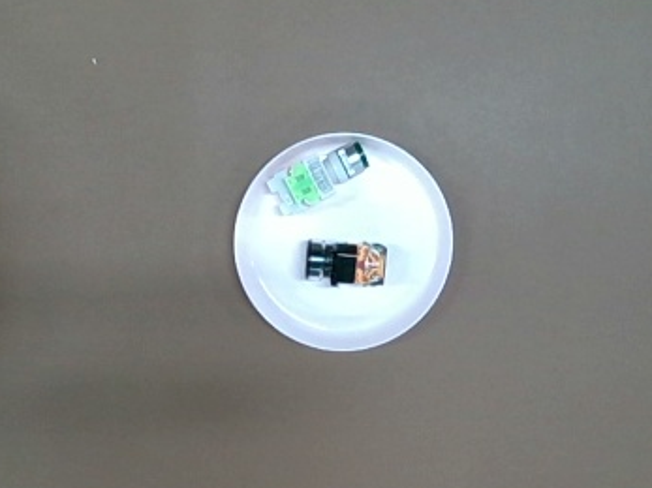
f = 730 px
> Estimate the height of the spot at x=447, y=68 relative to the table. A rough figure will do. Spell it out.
zero centimetres
